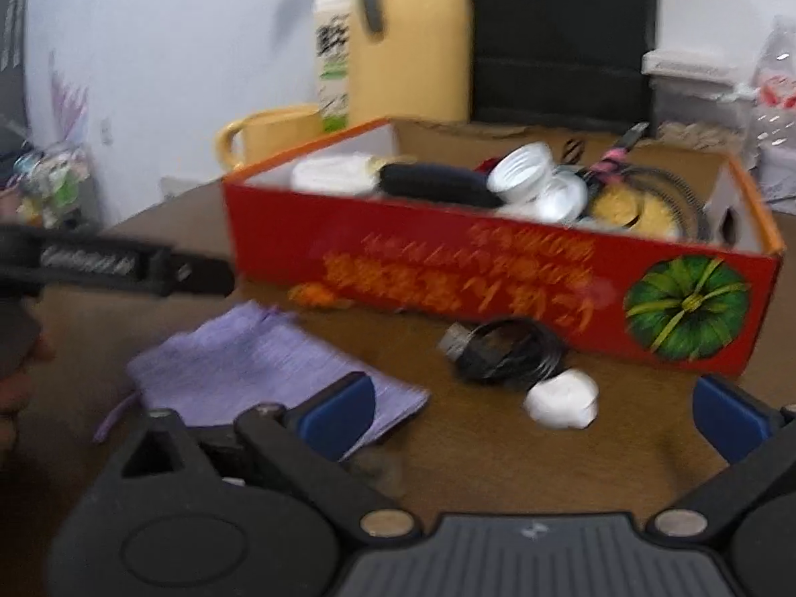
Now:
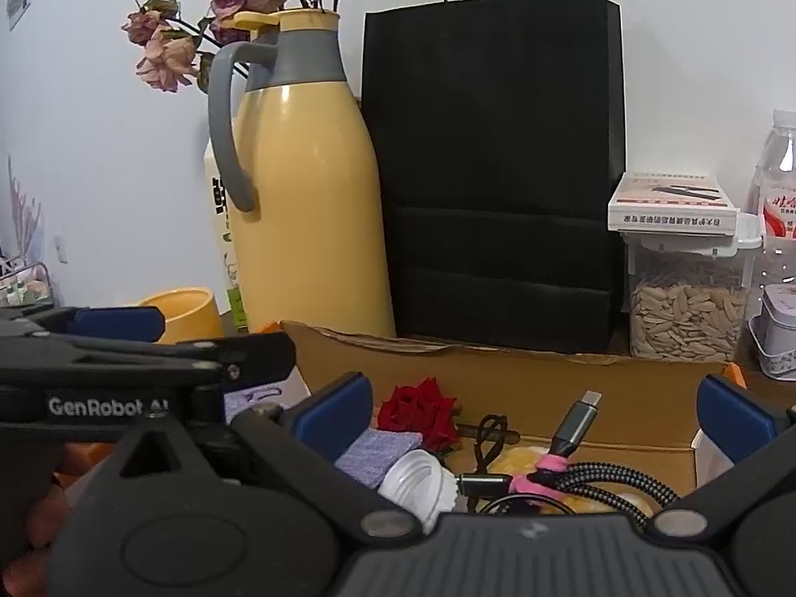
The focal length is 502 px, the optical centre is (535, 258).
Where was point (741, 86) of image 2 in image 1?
out of view
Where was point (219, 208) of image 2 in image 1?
[321, 52]
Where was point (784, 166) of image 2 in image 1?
[781, 56]
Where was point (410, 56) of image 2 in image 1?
out of view
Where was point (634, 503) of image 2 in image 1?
[662, 196]
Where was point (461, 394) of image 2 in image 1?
hidden
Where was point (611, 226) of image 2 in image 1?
[644, 71]
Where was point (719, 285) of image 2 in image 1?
[724, 129]
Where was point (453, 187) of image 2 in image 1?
[523, 43]
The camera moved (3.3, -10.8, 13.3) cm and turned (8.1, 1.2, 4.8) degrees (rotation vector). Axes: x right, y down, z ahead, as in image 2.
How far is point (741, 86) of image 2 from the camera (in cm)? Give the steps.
Match in image 1: out of view, so can't triangulate
Depth by eye ~ 45.8 cm
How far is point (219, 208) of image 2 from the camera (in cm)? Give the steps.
Match in image 1: (321, 52)
Lens distortion: too large to triangulate
Depth by eye ~ 46.1 cm
